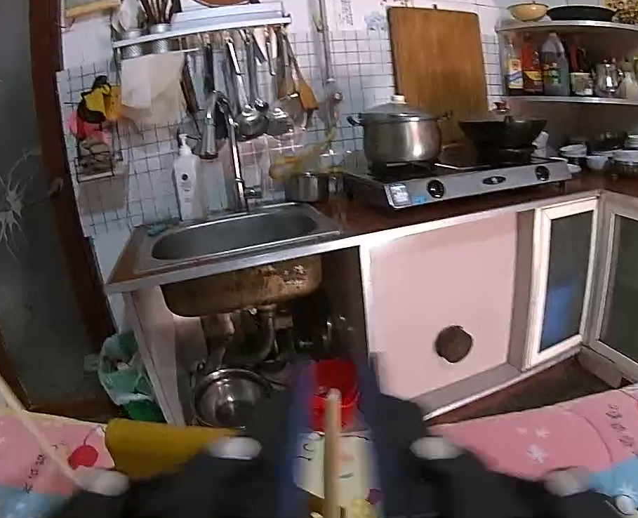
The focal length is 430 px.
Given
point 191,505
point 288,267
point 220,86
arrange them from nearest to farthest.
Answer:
point 191,505
point 288,267
point 220,86

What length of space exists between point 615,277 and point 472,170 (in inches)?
27.12

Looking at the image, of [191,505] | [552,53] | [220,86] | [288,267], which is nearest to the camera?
[191,505]

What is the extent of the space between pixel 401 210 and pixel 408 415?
3.635ft

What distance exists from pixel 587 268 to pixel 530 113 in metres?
0.775

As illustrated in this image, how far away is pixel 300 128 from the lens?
4.747 ft

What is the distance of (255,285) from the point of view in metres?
1.074

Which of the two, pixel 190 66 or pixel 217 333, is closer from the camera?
pixel 190 66

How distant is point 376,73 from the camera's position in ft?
4.954

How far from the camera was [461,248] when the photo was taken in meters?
1.212

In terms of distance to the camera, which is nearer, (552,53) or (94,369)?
(94,369)

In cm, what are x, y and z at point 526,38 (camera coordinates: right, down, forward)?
(90.7, -96.6, 156.5)

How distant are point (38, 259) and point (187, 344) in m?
0.663

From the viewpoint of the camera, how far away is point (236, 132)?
1339 mm

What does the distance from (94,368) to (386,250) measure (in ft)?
3.280

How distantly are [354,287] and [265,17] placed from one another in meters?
0.949

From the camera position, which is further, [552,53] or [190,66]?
[552,53]

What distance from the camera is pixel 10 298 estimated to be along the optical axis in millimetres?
1373

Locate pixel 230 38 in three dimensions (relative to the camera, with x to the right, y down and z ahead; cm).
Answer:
(-29.9, -72.9, 128.7)

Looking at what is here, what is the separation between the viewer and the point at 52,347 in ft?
4.838

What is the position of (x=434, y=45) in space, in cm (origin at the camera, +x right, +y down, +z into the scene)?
(45.4, -84.4, 152.4)

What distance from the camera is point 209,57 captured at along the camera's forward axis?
1.272 meters

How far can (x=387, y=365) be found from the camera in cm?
124.6
